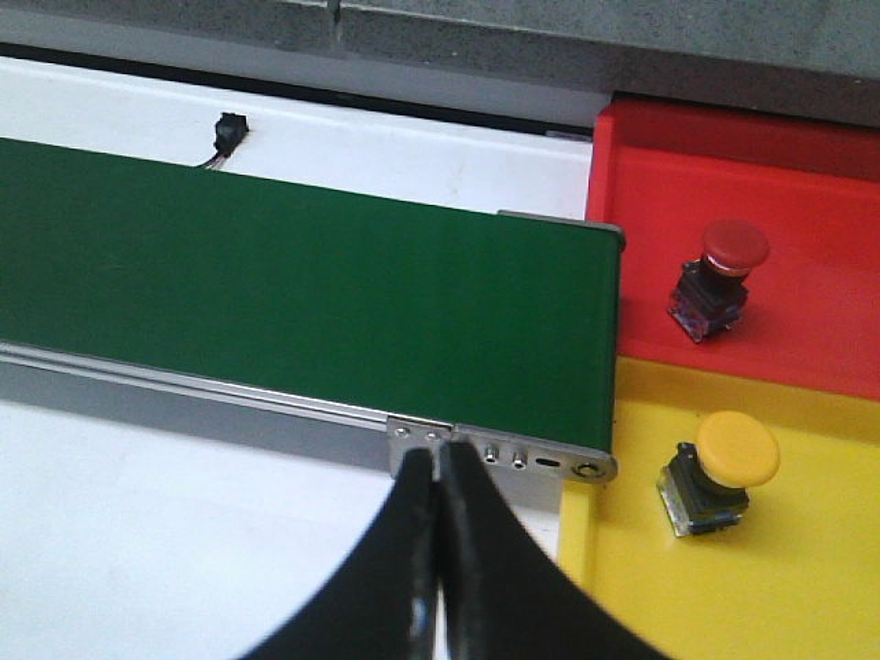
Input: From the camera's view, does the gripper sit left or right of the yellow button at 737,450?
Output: Left
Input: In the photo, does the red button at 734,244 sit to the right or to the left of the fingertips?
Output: Right
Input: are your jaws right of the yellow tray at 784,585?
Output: No
